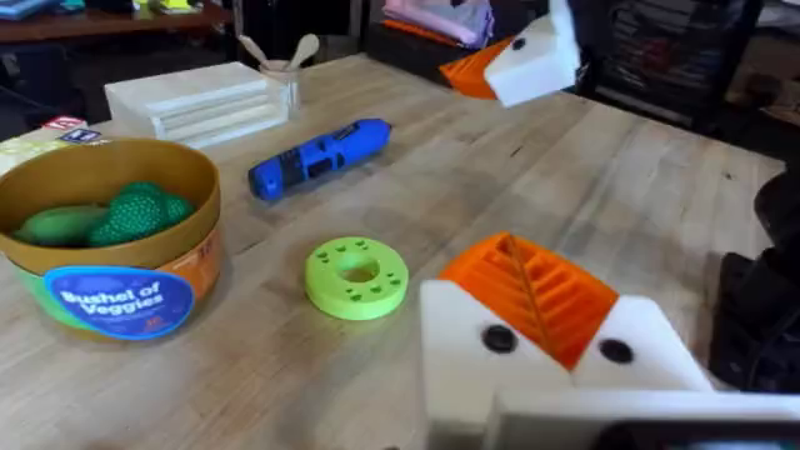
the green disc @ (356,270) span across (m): 0.086
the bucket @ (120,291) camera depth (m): 0.281
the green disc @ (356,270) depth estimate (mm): 407
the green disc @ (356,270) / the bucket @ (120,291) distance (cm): 18.4
